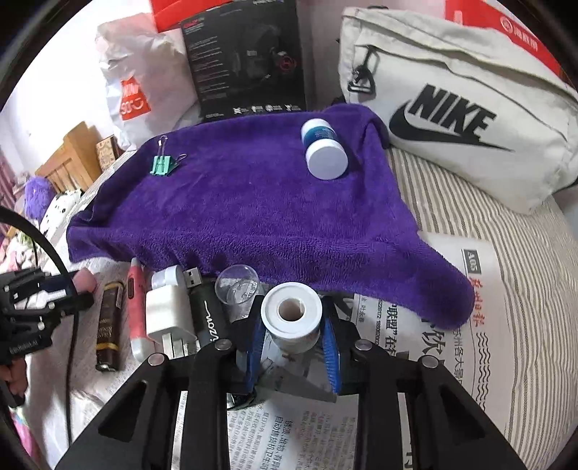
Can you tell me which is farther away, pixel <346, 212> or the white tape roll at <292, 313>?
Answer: Pixel <346, 212>.
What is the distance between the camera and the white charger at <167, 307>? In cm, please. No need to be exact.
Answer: 11 cm.
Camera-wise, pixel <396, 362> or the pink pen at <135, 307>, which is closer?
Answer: Pixel <396, 362>.
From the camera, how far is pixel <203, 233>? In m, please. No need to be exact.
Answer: 0.12 m.
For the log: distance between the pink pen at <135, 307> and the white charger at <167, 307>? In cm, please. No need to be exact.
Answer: 4 cm.
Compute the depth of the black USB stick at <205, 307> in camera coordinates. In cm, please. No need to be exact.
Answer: 12 cm.
